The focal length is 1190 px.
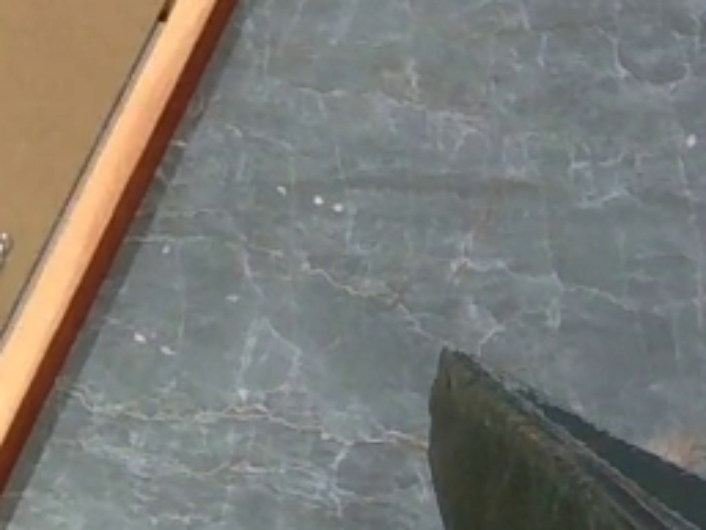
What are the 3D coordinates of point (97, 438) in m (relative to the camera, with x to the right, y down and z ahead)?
(-0.086, 0.058, 0.392)

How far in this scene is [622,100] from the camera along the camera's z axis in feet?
1.381

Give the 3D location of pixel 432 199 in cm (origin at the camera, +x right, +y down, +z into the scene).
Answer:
(2.5, -2.2, 41.3)

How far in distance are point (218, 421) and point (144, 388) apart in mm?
28

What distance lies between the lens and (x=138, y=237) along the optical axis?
415mm

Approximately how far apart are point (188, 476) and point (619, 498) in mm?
298

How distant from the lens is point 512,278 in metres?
0.402

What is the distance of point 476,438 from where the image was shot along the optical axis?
13.5cm

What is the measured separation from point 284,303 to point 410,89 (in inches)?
3.51

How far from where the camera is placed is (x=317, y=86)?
16.96 inches

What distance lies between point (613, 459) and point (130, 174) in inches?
12.33

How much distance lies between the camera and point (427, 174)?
0.416 metres

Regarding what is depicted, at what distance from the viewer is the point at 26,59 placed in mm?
406

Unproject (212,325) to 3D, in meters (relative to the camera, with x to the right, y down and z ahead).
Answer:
(-0.048, 0.021, 0.403)

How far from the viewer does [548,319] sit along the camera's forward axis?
39.6cm

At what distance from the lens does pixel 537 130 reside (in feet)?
1.376
